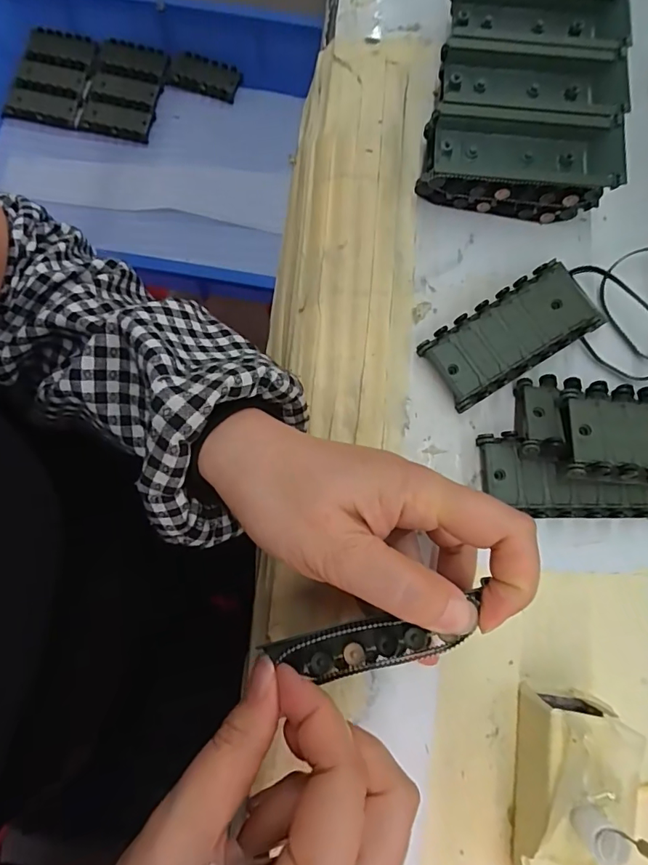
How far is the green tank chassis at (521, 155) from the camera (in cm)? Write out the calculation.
Endpoints: (423, 158), (626, 174)
Real size ≈ 11.4 cm
Apparent size = √((626 − 423)² + (174 − 158)²) = 204 px
Focal length ≈ 480 px
Distance = focal length × real size ÷ apparent size = 480 × 11.4 ÷ 204 = 26.8 cm
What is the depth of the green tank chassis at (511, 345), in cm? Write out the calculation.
Endpoints: (440, 377), (582, 288)
Real size ≈ 9.0 cm
Apparent size = √((582 − 440)² + (377 − 288)²) = 168 px
Distance = focal length × real size ÷ apparent size = 480 × 9.0 ÷ 168 = 25.7 cm
